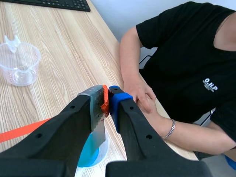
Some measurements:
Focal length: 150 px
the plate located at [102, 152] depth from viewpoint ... 31.7 cm
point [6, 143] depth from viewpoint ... 30.5 cm
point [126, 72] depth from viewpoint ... 52.0 cm
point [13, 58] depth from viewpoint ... 37.9 cm
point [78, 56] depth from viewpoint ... 52.4 cm
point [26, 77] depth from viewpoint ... 34.6 cm
